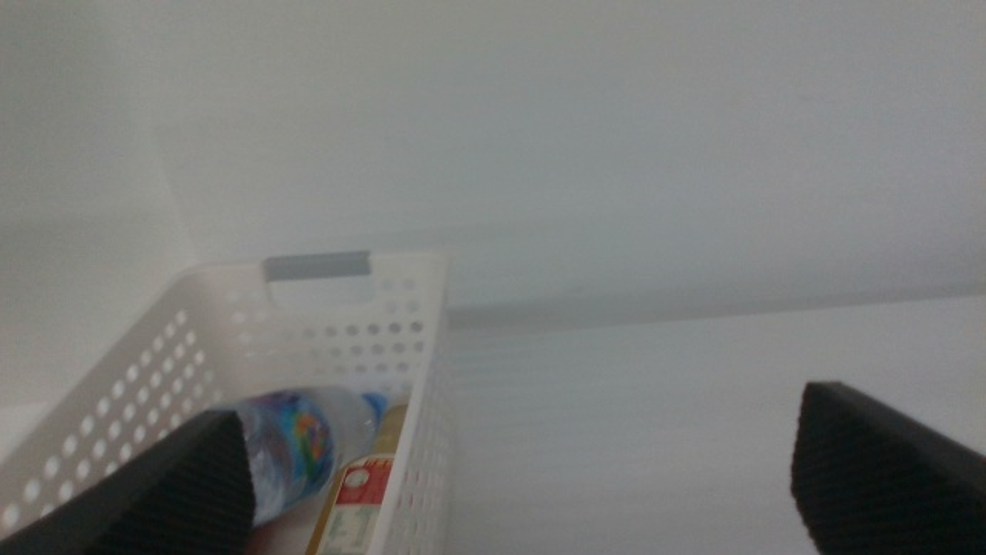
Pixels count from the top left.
By how much should the gripper move forward to bring its tips level with the bottle at [310, 426]?
A) 0.131 m B) 0.230 m
B
How far ahead of the fingertips is the white perforated plastic dustbin, measured along the gripper's pointing direction?
A) 0.706 m B) 0.171 m C) 0.347 m D) 0.084 m
C
Identify whether the white perforated plastic dustbin is left or right of the gripper in the image.
A) right B) left
B
How far left or right of the fingertips is the bottle at [310, 426]?
A) right by 0.105 m B) left by 0.105 m
B
